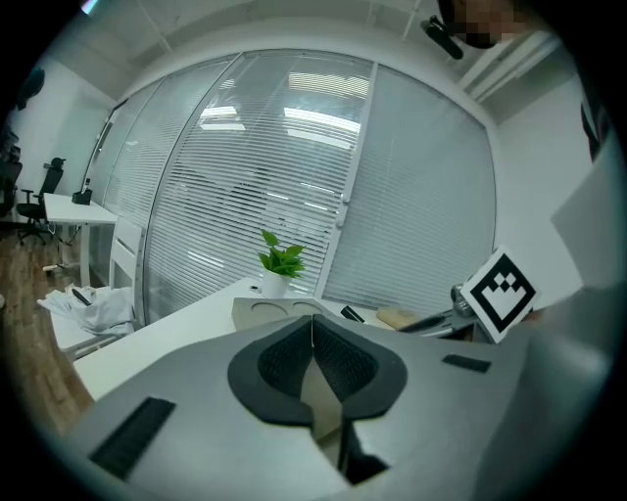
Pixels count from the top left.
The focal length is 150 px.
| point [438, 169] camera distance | 607 millimetres. |
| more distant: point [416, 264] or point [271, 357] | Point [416, 264]. |
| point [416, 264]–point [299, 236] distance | 572 millimetres. |
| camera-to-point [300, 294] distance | 611 millimetres. |
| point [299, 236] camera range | 614 millimetres. |
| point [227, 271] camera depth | 619 millimetres. |
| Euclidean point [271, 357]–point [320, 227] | 571 millimetres. |
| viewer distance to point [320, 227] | 613 millimetres. |
